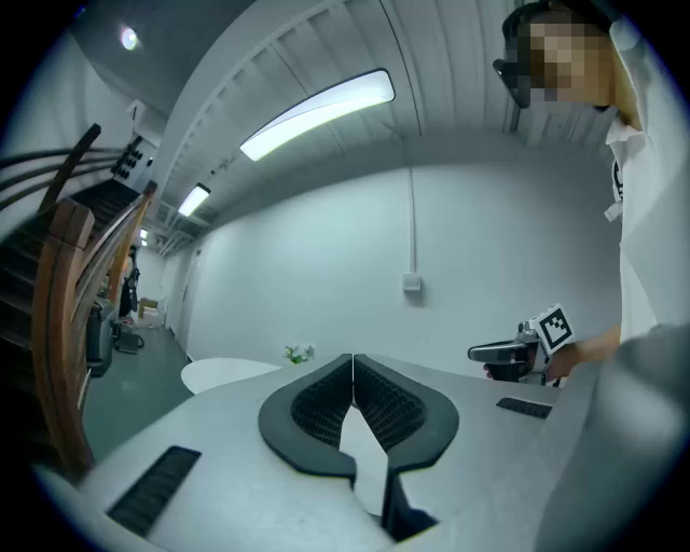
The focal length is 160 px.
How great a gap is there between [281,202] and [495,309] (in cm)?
187.3

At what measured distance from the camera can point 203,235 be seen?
2.550 metres

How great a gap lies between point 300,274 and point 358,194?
2.342ft

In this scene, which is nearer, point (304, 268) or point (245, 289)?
point (304, 268)

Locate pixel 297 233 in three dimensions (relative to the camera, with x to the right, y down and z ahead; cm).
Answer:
(-41.1, -34.3, 126.5)

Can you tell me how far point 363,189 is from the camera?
1.107 metres

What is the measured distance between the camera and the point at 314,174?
142.5cm

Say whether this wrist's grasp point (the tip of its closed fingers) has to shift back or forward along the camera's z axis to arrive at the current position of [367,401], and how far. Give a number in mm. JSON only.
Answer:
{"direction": "back", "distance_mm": 25}

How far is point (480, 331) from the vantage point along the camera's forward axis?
60.3 cm

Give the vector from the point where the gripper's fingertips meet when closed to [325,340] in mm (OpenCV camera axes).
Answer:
(-141, 325, 803)

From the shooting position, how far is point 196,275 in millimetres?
2157

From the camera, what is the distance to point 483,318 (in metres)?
0.612

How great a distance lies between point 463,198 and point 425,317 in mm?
722

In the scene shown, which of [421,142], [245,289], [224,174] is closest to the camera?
[421,142]

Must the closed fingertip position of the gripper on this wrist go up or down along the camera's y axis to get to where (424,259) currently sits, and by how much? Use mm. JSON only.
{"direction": "up", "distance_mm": 139}

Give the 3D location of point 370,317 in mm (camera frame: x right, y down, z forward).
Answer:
(119, 222, 842)

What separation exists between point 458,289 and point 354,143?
144.9 centimetres

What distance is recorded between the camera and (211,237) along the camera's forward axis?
2.231 metres

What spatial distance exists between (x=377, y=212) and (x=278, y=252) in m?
0.853

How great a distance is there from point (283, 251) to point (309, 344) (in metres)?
0.765

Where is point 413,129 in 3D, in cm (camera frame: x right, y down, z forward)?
(53.6, -119.5, 101.4)

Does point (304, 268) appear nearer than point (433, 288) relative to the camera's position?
No

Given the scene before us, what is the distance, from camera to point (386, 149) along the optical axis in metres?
1.140

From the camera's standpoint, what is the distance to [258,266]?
137.3 centimetres

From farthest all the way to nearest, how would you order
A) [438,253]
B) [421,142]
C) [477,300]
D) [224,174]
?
[224,174]
[421,142]
[438,253]
[477,300]

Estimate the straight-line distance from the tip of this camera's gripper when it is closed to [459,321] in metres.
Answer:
0.766

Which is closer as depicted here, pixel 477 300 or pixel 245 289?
pixel 477 300
